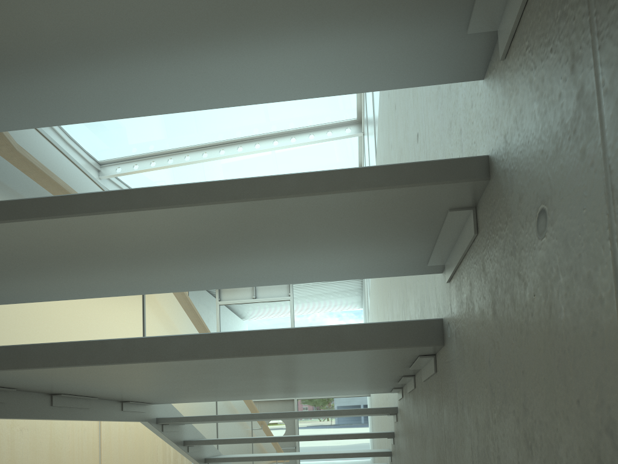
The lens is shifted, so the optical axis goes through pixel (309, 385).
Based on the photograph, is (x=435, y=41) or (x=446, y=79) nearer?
(x=435, y=41)

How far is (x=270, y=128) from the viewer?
825 centimetres

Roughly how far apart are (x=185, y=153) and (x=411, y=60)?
885cm

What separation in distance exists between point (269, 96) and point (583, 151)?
0.52m

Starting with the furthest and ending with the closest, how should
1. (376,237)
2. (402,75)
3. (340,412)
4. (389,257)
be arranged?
(340,412), (389,257), (376,237), (402,75)

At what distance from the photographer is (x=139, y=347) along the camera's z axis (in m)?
1.36

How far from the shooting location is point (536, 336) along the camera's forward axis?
610 millimetres

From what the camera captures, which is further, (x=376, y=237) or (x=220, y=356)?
(x=220, y=356)

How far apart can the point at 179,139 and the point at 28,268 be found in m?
8.20

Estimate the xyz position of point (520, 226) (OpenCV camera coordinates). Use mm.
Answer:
(268, -201, 649)

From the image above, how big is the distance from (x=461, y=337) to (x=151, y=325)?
2.63m

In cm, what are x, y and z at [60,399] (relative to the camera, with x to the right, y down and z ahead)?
(-108, 6, 222)

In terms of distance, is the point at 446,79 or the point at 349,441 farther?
the point at 349,441

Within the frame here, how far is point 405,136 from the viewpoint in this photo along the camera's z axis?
1.90m

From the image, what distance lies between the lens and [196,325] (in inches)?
154

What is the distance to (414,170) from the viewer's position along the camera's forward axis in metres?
0.79

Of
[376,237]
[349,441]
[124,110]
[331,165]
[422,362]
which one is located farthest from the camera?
[349,441]

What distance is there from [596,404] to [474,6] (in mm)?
529

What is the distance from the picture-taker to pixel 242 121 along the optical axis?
7.97 m

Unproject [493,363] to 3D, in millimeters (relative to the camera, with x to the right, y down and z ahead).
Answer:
(293, -35, 811)

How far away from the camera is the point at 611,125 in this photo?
412 millimetres

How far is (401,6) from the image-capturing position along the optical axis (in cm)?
64

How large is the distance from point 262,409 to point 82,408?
10974 millimetres
